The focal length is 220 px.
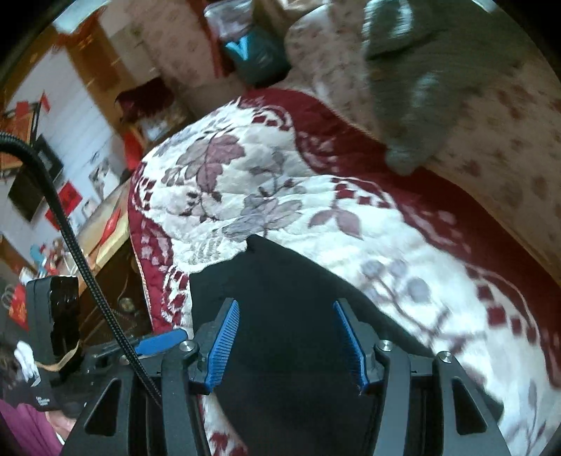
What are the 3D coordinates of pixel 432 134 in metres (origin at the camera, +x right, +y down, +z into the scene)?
(0.218, -0.167, 0.227)

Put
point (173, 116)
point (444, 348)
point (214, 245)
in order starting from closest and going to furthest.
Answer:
point (444, 348) → point (214, 245) → point (173, 116)

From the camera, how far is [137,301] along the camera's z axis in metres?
0.65

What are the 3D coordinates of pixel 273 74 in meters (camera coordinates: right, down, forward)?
(-0.039, -0.745, 0.702)

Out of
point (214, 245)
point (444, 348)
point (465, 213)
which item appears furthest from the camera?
point (214, 245)

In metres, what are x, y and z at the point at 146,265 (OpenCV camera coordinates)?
(-0.260, 0.032, 0.354)

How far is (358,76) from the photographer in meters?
0.32

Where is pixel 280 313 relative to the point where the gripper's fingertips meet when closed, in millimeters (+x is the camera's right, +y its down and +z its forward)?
(-3, 18, 51)

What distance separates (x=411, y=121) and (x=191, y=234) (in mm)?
411

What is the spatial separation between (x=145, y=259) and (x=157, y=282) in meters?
0.07

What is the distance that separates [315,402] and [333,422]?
2.2cm

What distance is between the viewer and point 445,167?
24.5 centimetres

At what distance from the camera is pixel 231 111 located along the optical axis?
1.564ft

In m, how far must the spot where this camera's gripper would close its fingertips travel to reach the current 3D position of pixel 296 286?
0.06

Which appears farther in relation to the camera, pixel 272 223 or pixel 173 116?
pixel 173 116

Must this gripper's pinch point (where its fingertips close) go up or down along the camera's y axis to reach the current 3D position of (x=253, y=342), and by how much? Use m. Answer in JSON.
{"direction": "down", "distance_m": 0.043}

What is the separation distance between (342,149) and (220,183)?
237 mm

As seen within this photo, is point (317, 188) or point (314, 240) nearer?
point (314, 240)

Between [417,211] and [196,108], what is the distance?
56.07 inches

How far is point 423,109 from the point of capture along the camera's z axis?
0.21 meters

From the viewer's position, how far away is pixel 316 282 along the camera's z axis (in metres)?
0.19

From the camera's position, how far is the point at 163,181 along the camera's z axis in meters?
0.38

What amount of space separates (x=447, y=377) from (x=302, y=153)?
0.40m

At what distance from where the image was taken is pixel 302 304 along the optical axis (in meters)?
0.18

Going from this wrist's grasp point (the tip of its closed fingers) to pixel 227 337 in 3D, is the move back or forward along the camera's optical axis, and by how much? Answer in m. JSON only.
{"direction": "back", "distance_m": 0.034}

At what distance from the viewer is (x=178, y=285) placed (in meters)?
0.30
